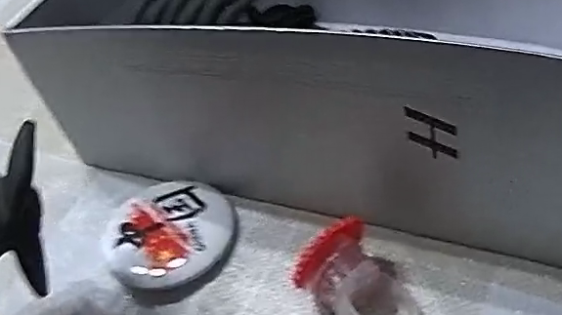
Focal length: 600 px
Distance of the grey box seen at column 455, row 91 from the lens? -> ~11.8 centimeters
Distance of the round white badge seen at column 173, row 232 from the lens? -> ~17.7 centimeters
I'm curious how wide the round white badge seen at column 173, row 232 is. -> ~4.1 centimeters
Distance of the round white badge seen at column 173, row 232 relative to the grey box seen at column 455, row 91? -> ~9.5 centimeters
